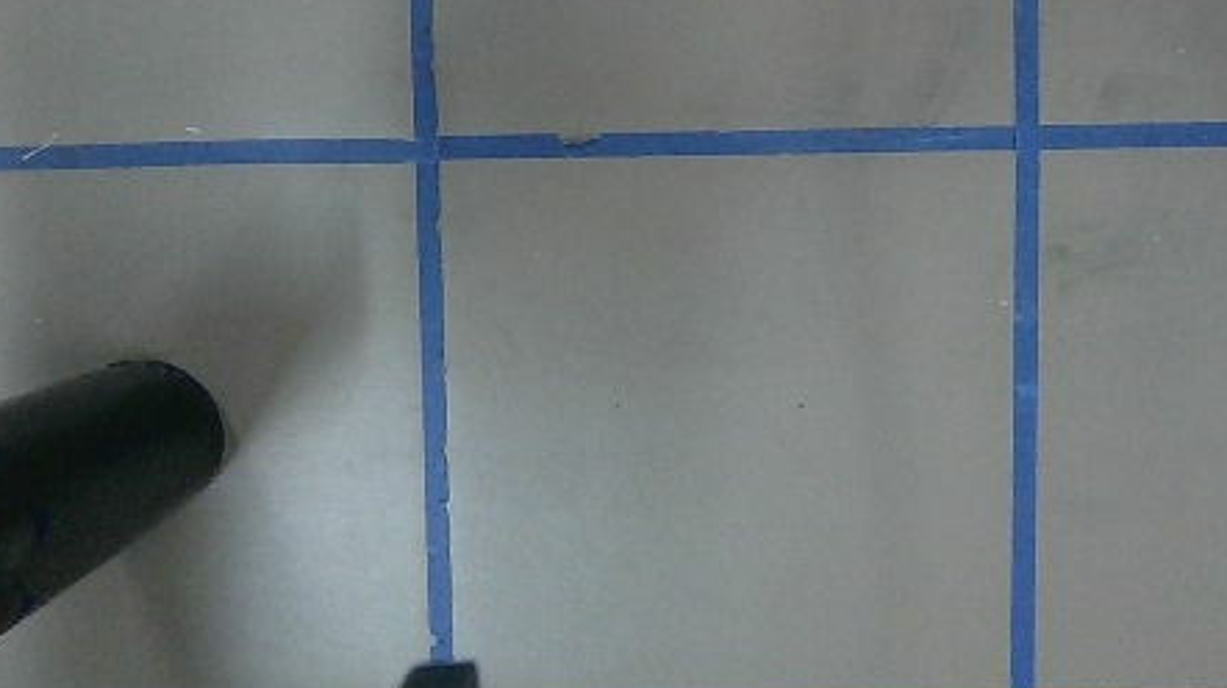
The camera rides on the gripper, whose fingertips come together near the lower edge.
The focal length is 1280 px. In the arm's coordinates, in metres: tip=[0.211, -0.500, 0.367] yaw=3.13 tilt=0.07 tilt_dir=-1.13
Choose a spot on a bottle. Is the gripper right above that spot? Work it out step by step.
Bottle: at (15, 497)
Spot straight below the gripper: (830, 322)
Offset right in the picture ≈ -0.257 m
Offset up in the picture ≈ -0.036 m
Picture right, in the arm's axes = (cos(yaw), sin(yaw)) = (cos(3.13), sin(3.13)) = (-1.000, 0.012)
Picture up, in the arm's axes = (-sin(yaw), cos(yaw)) = (-0.012, -1.000)
Move = offset right · picture right + offset up · picture up = -0.257 · (-1.000, 0.012) + (-0.036) · (-0.012, -1.000) = (0.257, 0.033) m
New position = tip + move = (0.211, -0.500) + (0.257, 0.033) = (0.468, -0.467) m
Length of the move = √(0.257² + 0.033²) = 0.259 m
Lined up (within 0.02 m)? 0.259 ≥ 0.02, so no
